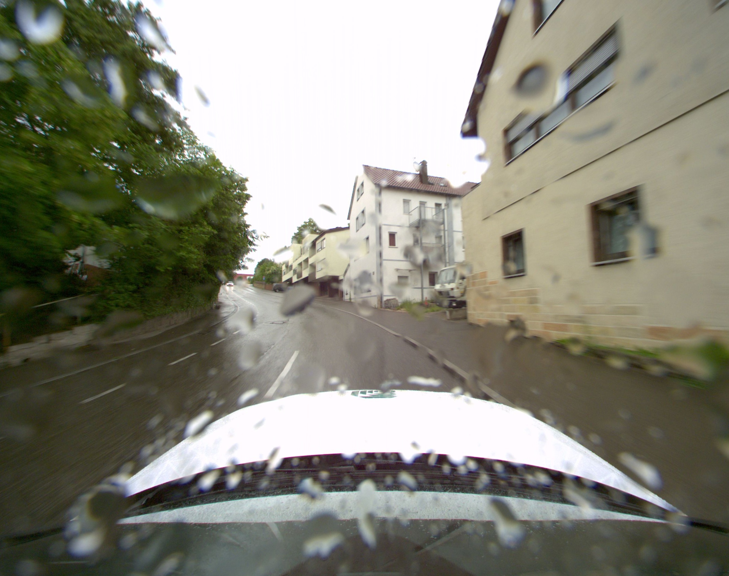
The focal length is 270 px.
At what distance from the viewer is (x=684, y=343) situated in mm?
4064

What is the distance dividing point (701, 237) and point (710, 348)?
1.54 meters

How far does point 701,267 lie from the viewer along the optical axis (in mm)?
3910

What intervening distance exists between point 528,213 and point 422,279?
13.5 metres

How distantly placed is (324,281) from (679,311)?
3931 centimetres

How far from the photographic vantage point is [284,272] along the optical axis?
2527 inches

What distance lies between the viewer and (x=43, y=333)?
6522mm

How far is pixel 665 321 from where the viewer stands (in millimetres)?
4312

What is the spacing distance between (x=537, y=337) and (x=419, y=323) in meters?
5.01

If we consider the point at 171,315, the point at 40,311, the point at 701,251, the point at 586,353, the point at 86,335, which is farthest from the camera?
the point at 171,315

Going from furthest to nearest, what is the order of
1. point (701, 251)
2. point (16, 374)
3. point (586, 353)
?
point (16, 374) → point (586, 353) → point (701, 251)

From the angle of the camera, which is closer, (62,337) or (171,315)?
(62,337)

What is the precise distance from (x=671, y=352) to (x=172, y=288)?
15.5m

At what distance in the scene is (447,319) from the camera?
37.1 feet

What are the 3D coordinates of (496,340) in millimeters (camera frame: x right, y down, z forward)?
(3769, 1587, 8094)

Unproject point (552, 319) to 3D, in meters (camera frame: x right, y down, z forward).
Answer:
(4.25, 0.76, 6.35)

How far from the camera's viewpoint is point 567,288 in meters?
5.99

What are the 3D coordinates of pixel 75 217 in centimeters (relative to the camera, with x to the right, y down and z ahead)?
(-622, -143, 577)

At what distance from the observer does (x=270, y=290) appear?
68252 mm

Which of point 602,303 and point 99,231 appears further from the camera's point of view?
point 99,231

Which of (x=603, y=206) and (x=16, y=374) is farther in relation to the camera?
(x=16, y=374)

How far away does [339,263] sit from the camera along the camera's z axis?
35.4 m

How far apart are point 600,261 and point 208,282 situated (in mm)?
16596
